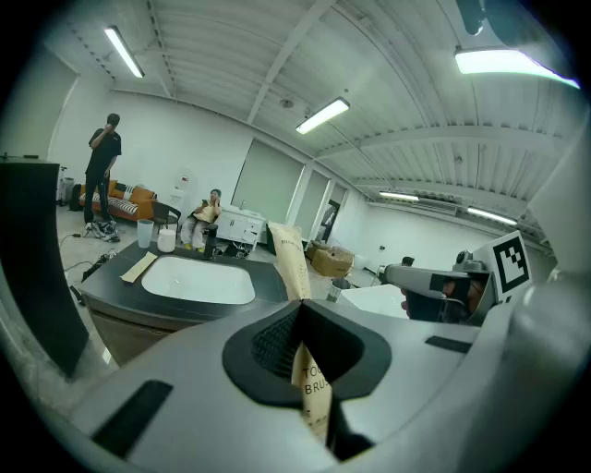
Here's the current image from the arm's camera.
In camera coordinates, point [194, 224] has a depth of 6.2 feet.
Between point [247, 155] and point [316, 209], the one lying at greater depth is point [316, 209].
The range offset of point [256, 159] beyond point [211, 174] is 1.5 feet.
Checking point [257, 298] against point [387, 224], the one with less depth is point [257, 298].
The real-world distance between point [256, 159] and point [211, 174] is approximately 3.5 feet.
